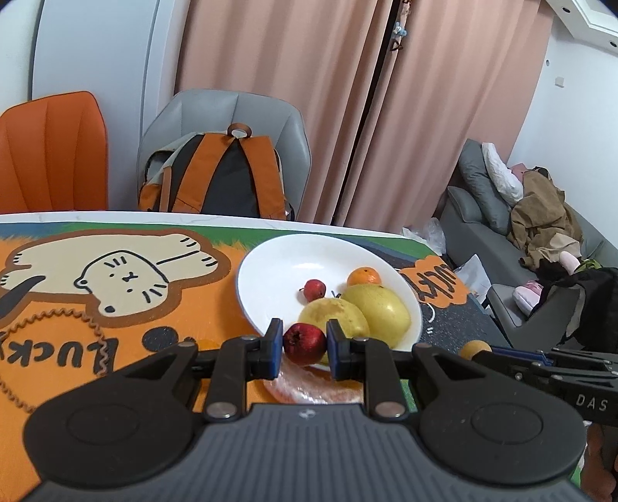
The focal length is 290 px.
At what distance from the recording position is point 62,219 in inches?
13.35

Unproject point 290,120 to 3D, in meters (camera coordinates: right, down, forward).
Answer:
(-0.042, -0.381, 0.735)

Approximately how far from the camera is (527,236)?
157.0 cm

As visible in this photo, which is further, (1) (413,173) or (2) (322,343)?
(1) (413,173)

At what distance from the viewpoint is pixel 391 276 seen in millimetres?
360

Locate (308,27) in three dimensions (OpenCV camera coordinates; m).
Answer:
(0.014, -1.120, 1.074)

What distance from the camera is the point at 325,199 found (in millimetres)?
1719

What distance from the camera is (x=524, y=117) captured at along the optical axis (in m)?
1.706

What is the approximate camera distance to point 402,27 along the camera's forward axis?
43.52 inches

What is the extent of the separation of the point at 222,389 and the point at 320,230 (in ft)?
1.399

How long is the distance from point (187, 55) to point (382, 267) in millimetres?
1332

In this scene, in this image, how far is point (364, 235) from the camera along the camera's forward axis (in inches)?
20.19

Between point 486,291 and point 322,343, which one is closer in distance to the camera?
point 322,343

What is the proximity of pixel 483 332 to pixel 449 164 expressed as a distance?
181.2 cm

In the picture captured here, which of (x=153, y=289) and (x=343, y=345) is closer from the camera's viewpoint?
(x=343, y=345)

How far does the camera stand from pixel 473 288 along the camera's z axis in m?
1.459

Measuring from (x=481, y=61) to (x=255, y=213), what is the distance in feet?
6.162

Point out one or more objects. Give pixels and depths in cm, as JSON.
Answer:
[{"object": "round red fruit", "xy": [304, 343], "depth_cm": 12.1}, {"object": "white bowl", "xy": [269, 270], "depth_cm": 33.4}]
